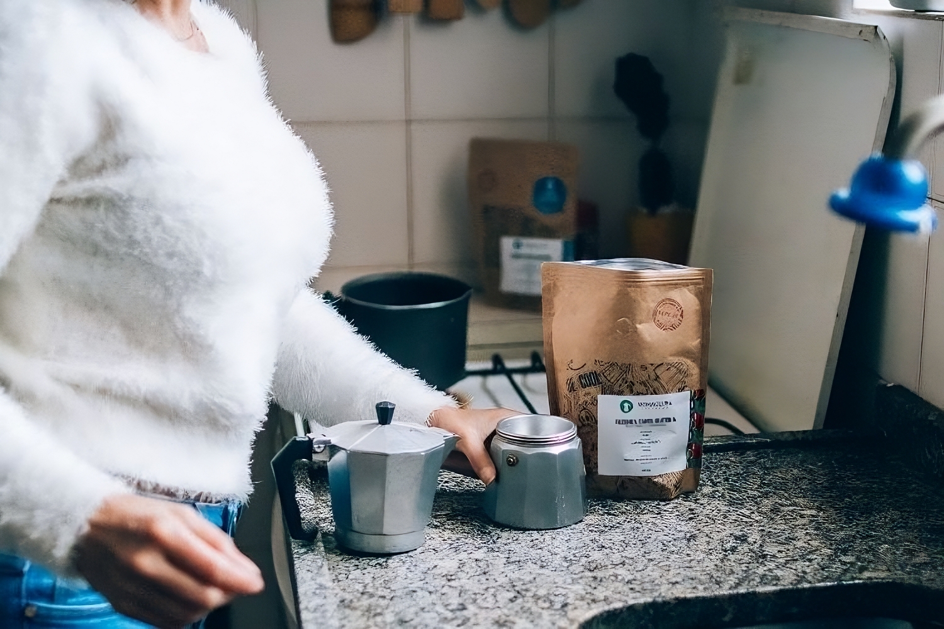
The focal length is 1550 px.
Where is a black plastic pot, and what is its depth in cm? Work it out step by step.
Location: (413, 321)
Opposite edges: (347, 282), (464, 353)
Size in pixels = √((464 - 347)² + (353 - 282)²) = 137 px
Actual size ≈ 16.1 cm
Depth = focal length × actual size / size in pixels = 1550 × 16.1 / 137 = 182.2 cm
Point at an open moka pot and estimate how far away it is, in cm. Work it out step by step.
Location: (370, 481)
Opposite edges: (279, 489), (438, 473)
Size in pixels = √((438 - 279)² + (489 - 473)²) = 160 px
Actual size ≈ 14.0 cm
Depth = focal length × actual size / size in pixels = 1550 × 14.0 / 160 = 135.6 cm
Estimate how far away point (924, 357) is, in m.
1.56
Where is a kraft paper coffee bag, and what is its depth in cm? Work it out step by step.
Location: (630, 370)
Opposite edges: (613, 260), (651, 498)
Size in pixels = √((651 - 613)² + (498 - 260)²) = 241 px
Actual size ≈ 22.5 cm
Depth = focal length × actual size / size in pixels = 1550 × 22.5 / 241 = 144.7 cm
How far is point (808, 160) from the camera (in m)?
1.73
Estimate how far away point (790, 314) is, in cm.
175.1
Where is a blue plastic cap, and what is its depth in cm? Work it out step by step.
Location: (888, 196)
Opposite edges: (834, 192), (932, 209)
Size in pixels = √((932 - 834)² + (209 - 192)²) = 99 px
Actual size ≈ 7.5 cm
Depth = focal length × actual size / size in pixels = 1550 × 7.5 / 99 = 117.4 cm
